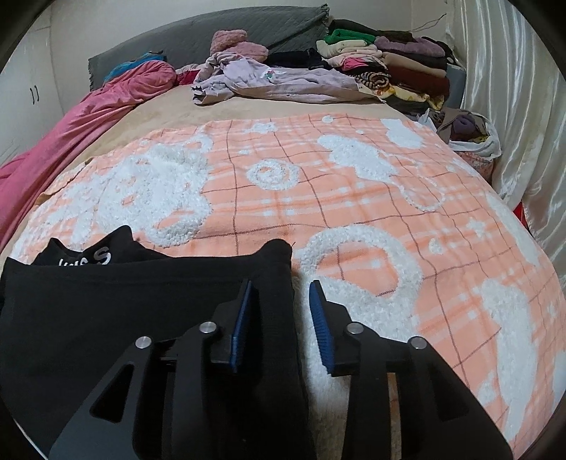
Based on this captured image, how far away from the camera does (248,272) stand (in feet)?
0.437

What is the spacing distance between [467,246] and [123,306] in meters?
0.310

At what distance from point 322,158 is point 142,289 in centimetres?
25.2

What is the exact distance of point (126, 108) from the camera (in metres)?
0.718

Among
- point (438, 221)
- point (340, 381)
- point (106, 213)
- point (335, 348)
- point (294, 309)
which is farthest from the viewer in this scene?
point (106, 213)

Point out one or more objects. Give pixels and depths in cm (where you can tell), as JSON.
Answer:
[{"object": "crumpled lilac garment", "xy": [283, 81], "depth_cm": 54.3}, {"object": "gray headboard", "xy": [259, 24]}, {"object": "orange-and-white blanket", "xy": [353, 212], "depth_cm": 19.7}]

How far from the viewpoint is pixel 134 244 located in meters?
0.157

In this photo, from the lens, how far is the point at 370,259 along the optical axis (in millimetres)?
159

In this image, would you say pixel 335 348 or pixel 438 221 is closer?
pixel 335 348

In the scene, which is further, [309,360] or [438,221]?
[438,221]

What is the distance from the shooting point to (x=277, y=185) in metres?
0.230

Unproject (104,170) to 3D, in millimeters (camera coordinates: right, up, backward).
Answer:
(-346, 121, -305)

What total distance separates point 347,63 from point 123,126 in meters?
1.252

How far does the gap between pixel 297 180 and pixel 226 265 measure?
0.437 ft

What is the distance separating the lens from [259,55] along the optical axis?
3.414ft

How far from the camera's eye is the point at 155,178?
0.828 ft

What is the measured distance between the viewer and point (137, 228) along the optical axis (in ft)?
0.632

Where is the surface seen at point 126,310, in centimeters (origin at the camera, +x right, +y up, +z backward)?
(-10.7, -5.4, -11.5)
